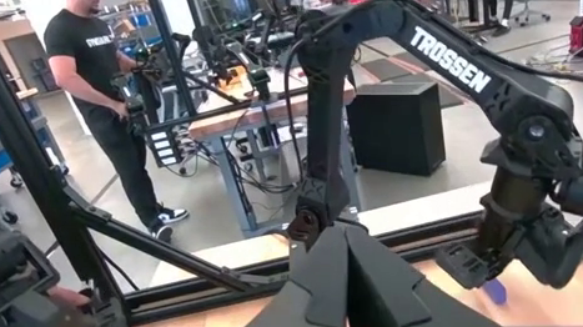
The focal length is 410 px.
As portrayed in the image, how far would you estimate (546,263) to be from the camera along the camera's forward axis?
435mm

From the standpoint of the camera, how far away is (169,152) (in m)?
1.965

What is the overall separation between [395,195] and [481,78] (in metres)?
2.105

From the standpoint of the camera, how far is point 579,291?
50.1cm

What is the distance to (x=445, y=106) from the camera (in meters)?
3.669

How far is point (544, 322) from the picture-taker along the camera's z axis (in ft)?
1.558

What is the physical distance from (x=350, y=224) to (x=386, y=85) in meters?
2.145

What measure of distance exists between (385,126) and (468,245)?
2172 millimetres

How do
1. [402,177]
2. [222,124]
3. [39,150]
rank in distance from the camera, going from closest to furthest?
[39,150] → [222,124] → [402,177]

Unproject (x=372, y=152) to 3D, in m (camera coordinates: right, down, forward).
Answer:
(0.557, -0.071, 2.745)

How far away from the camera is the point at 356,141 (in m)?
2.802

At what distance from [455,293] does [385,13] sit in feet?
1.279

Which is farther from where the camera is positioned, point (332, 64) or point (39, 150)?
point (39, 150)

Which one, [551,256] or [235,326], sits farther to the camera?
[235,326]

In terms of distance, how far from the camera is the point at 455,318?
0.193ft

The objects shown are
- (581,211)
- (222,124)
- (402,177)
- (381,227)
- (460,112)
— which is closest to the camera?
(581,211)

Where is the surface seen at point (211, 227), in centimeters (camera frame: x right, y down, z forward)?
(-49.9, 40.6, 255.7)

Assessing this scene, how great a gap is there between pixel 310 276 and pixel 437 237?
2.122ft

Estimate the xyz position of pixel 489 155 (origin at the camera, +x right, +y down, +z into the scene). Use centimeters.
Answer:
(21.9, -0.9, 43.6)

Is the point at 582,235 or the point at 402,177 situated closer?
the point at 582,235

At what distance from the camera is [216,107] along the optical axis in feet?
6.591

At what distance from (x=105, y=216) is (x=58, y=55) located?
1744mm

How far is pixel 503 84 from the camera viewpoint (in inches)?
15.44
